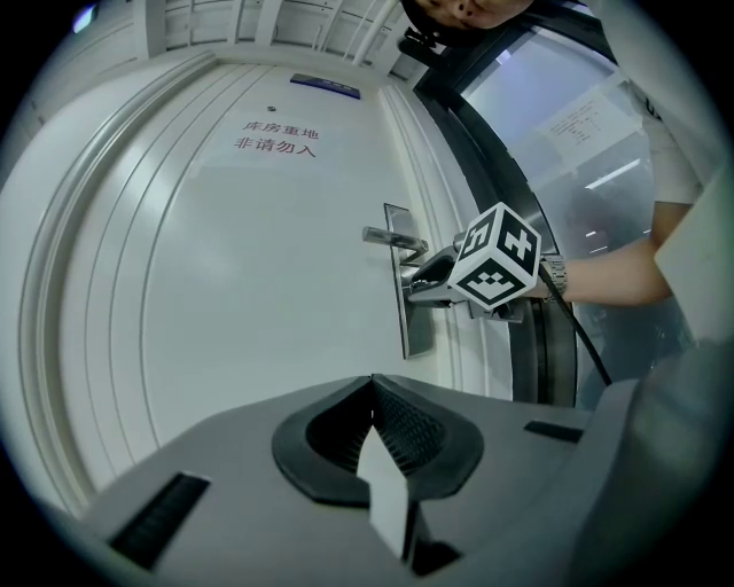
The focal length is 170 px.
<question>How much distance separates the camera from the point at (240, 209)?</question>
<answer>Roughly 240 mm.</answer>
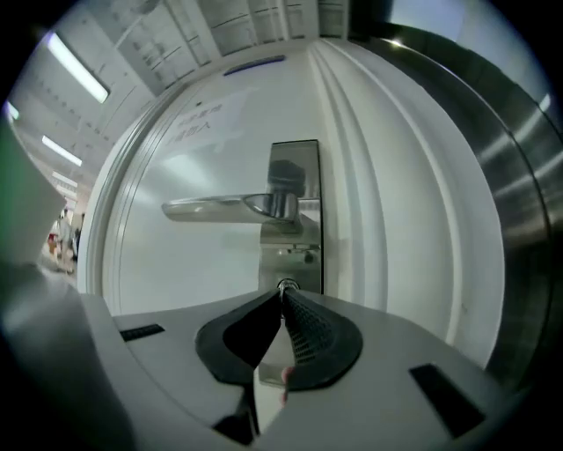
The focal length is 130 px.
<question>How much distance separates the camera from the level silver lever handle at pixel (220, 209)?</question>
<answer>Roughly 95 mm.</answer>
